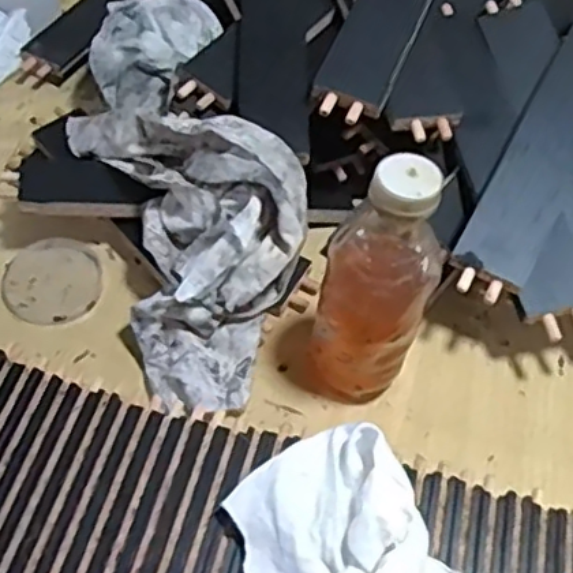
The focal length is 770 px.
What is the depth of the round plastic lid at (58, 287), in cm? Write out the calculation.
Opposite edges: (0, 283), (103, 283)
Real span ≈ 8.7 cm
Span in the image = 103 - 0 = 103 px
Distance from the camera = focal length × real span / span in the image = 770 × 8.7 / 103 = 65.0 cm
